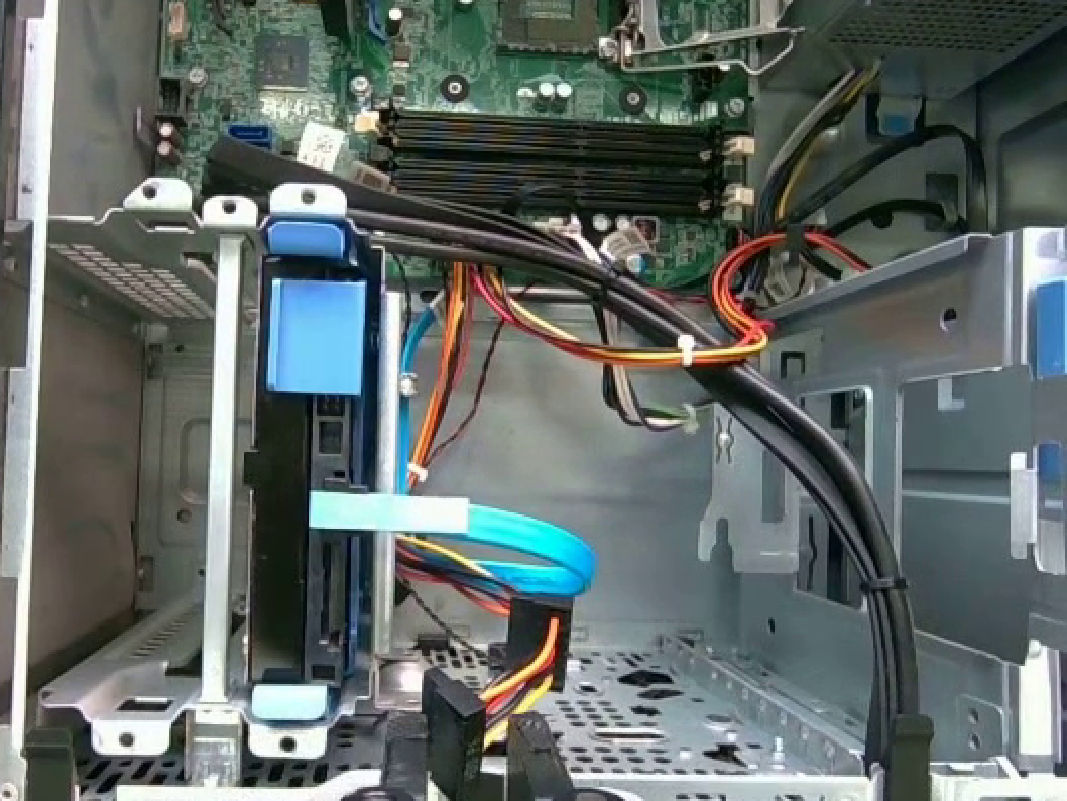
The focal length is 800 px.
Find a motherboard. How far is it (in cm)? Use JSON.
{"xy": [477, 71], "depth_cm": 32.8}
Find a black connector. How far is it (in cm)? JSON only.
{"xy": [531, 614], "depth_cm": 20.1}
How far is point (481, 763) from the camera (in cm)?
17.0
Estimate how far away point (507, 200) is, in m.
0.319
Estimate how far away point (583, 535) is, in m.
0.343
